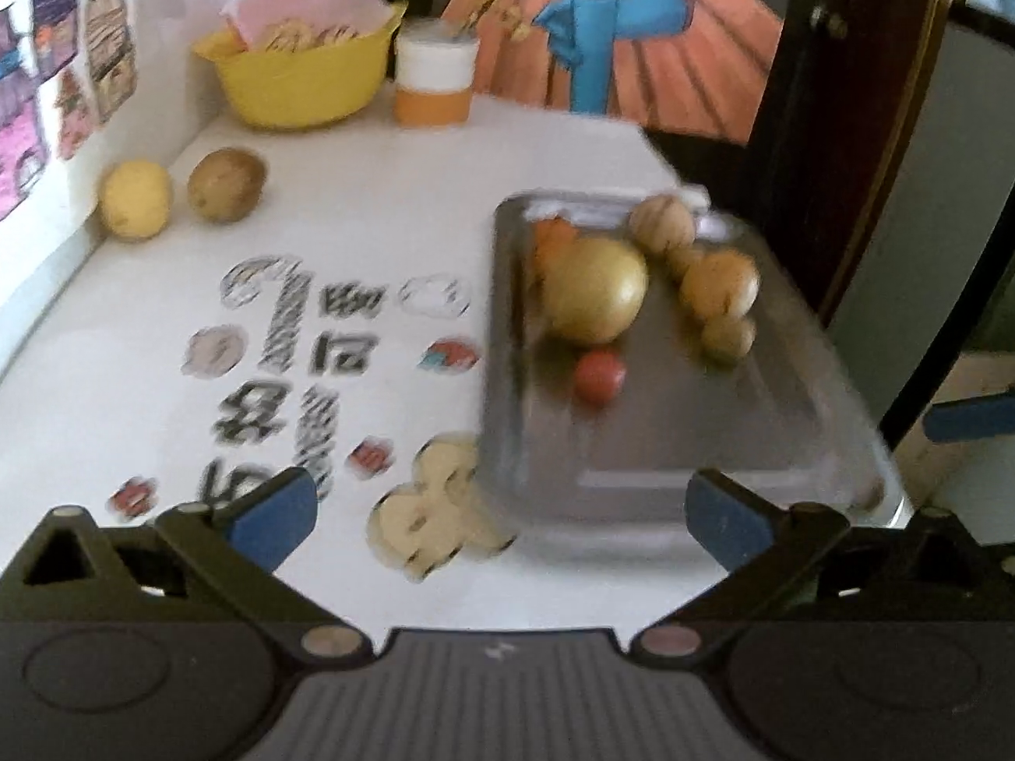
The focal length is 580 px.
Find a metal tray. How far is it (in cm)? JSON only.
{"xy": [784, 424], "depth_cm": 28.1}
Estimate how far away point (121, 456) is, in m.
0.22
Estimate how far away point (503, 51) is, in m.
0.83
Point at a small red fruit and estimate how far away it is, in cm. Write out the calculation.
Pixel: (602, 371)
Edge pixels: (590, 404), (608, 350)
Apparent size = √((608 - 590)² + (404 - 350)²) = 57 px
Physical size ≈ 2.9 cm
Distance from the camera = focal length × physical size / apparent size = 580 × 2.9 / 57 = 29.5 cm
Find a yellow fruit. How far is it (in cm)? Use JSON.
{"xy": [135, 199], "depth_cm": 32.8}
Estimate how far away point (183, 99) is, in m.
0.47
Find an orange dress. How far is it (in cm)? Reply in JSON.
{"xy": [701, 79], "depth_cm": 88.0}
